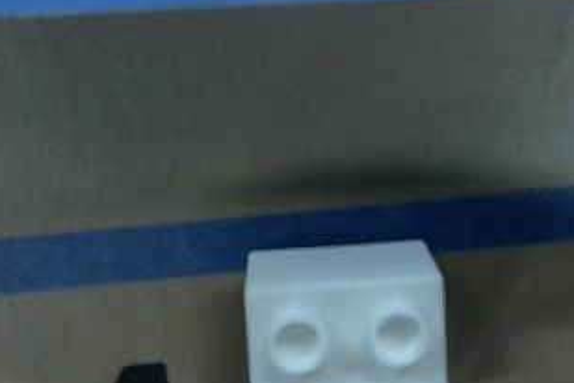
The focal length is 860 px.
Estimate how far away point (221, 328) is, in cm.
16.1
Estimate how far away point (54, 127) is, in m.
0.156
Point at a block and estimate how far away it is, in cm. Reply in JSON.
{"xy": [342, 318], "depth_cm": 14.3}
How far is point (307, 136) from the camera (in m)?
0.159
